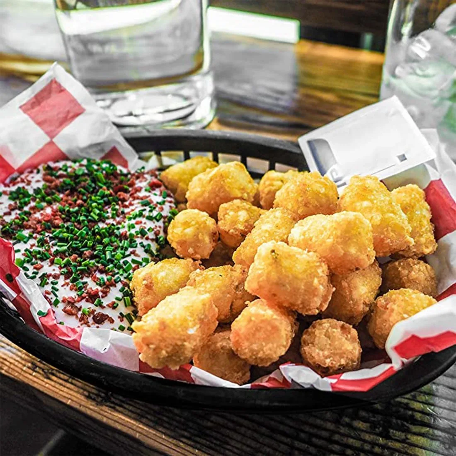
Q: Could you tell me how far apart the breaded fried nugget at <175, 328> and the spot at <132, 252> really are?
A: Approx. 73 millimeters
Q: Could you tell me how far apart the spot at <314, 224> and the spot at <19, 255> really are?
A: Approx. 125 millimeters
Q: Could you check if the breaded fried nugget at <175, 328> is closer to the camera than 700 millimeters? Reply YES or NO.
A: YES
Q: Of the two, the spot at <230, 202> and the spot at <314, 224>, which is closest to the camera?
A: The spot at <314, 224>
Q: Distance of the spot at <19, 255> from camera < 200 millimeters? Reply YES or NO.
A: NO
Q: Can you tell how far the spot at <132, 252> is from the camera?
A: Approx. 368 millimeters
